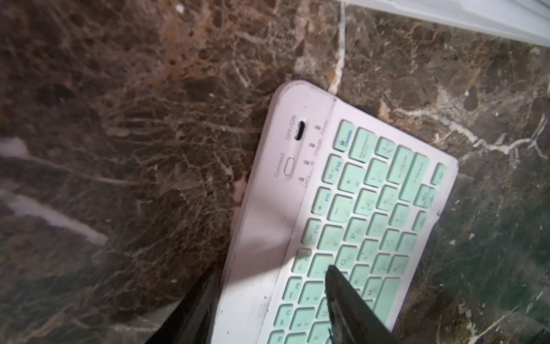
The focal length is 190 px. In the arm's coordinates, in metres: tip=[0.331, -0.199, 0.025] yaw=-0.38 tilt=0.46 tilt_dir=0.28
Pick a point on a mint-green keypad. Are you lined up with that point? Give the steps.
Mint-green keypad: pixel (363, 145)
Spot straight below the gripper: (265, 265)
Gap right in the image ≈ 0.059 m
Gap up in the image ≈ 0.058 m
Image right, in the arm's axes = (cos(yaw), sin(yaw)) = (cos(-0.38), sin(-0.38)) = (0.929, -0.371)
Image up, in the arm's axes = (-sin(yaw), cos(yaw)) = (0.371, 0.929)
Move = gap right × image right + gap up × image up = 0.059 × (0.929, -0.371) + 0.058 × (0.371, 0.929) = (0.076, 0.032) m
Target = tip + move = (0.331, -0.199) + (0.076, 0.032) = (0.407, -0.167) m
Distance to move = √(0.076² + 0.032²) = 0.082 m
Lined up (within 0.02 m)? 0.082 ≥ 0.02, so no
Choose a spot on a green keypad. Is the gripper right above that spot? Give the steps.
Green keypad: pixel (354, 173)
Spot straight below the gripper: (265, 265)
Gap right in the image ≈ 0.054 m
Gap up in the image ≈ 0.043 m
Image right, in the arm's axes = (cos(yaw), sin(yaw)) = (cos(-0.38), sin(-0.38)) = (0.929, -0.371)
Image up, in the arm's axes = (-sin(yaw), cos(yaw)) = (0.371, 0.929)
Move = gap right × image right + gap up × image up = 0.054 × (0.929, -0.371) + 0.043 × (0.371, 0.929) = (0.066, 0.020) m
Target = tip + move = (0.331, -0.199) + (0.066, 0.020) = (0.397, -0.179) m
Distance to move = √(0.066² + 0.020²) = 0.069 m
Lined up (within 0.02 m)? 0.069 ≥ 0.02, so no
